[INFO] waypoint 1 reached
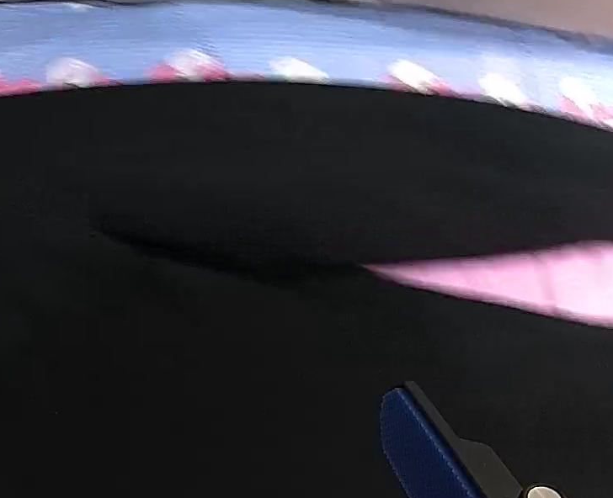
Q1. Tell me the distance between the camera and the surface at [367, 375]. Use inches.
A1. 11 in

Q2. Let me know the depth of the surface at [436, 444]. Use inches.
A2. 4 in

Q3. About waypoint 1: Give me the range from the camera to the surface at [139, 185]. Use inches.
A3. 12 in

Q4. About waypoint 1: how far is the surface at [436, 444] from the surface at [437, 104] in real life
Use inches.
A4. 14 in

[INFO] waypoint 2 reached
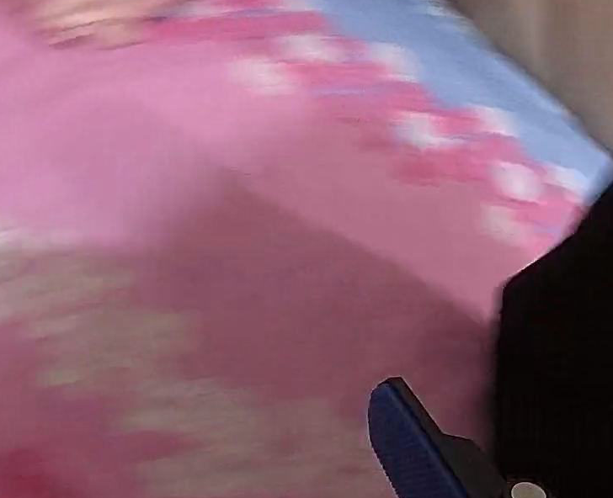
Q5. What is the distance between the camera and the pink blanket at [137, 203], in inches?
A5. 10 in

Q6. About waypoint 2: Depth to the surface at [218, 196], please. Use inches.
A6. 11 in

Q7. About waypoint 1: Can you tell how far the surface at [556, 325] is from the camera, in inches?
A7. 13 in

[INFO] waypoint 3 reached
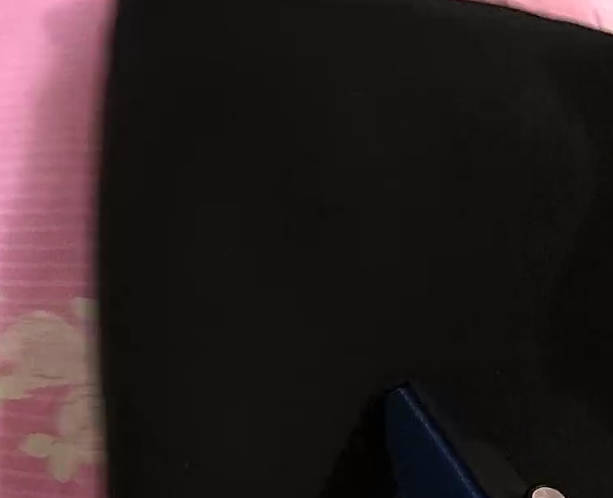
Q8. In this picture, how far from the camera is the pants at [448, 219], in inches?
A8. 5 in

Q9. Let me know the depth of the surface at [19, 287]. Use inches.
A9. 6 in

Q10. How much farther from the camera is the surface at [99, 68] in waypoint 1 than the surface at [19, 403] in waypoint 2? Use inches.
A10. 8 in

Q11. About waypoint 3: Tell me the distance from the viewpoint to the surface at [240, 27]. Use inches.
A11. 5 in

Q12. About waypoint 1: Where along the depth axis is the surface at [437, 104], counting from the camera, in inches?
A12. 16 in

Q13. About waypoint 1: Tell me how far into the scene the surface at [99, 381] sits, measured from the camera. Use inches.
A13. 10 in

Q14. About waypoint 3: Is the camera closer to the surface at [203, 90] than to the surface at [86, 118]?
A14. yep

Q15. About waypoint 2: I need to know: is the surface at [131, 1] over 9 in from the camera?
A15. yep

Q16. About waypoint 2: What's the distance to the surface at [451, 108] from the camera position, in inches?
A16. 16 in

